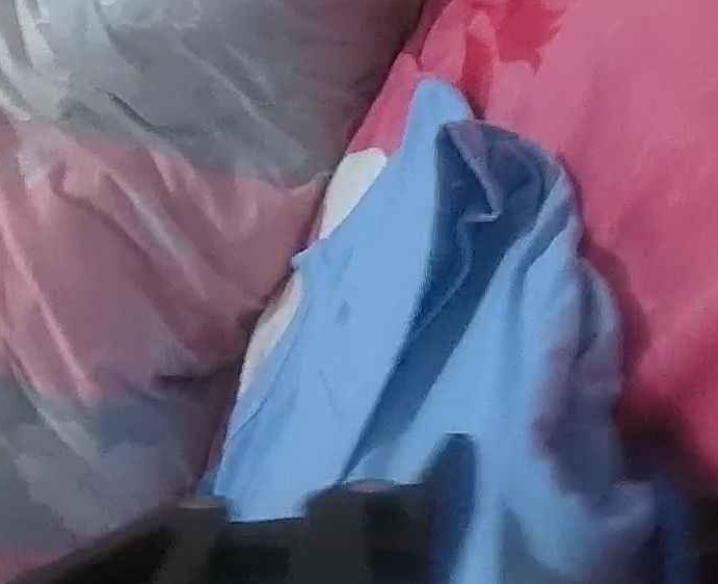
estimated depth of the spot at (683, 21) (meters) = 0.196
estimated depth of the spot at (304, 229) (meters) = 0.511
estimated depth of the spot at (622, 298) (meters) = 0.170
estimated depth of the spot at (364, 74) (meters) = 0.471
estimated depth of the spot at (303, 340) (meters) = 0.427
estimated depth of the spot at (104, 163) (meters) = 0.493
